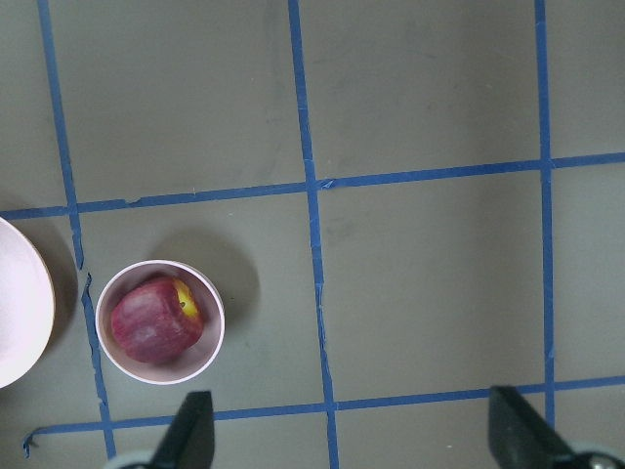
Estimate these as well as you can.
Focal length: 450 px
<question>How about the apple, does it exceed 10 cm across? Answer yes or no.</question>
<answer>no</answer>
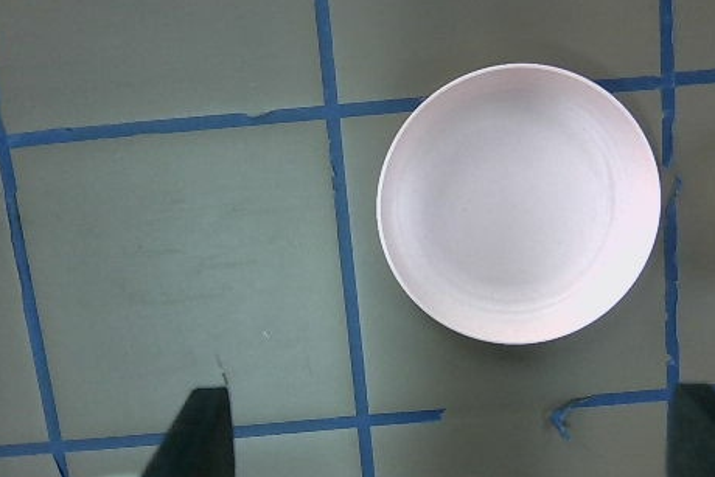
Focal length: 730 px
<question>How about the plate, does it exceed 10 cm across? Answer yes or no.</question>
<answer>yes</answer>
